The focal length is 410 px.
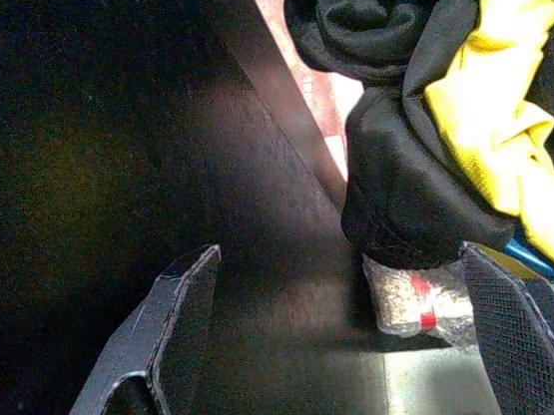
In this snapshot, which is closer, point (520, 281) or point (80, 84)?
point (520, 281)

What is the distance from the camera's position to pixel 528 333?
75mm

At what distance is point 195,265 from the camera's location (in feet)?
0.312

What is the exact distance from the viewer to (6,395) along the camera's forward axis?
0.079 metres

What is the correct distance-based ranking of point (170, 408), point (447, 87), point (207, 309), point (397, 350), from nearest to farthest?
point (170, 408), point (207, 309), point (447, 87), point (397, 350)

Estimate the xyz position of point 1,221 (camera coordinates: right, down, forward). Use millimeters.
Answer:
(-54, 3, 81)

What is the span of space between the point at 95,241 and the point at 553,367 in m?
0.100

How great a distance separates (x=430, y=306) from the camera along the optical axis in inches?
17.44

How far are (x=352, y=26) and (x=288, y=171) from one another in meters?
0.139

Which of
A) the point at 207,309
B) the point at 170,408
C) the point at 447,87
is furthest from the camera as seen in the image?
the point at 447,87

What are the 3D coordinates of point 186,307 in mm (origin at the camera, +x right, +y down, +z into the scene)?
(-19, 21, 86)

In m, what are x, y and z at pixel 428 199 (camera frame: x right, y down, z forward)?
(0.068, -0.004, 0.181)

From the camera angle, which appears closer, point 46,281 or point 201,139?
point 46,281

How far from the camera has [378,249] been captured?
0.241 m

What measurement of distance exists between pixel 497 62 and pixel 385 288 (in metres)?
0.350

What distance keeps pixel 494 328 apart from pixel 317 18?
0.146 m

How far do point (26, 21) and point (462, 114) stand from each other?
0.467ft

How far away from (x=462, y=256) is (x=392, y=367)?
60.1 centimetres

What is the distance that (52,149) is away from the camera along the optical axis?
0.094 meters

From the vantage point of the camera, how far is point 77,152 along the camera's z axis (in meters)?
0.101

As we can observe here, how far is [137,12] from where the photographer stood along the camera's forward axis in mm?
141

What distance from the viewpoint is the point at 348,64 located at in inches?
7.49
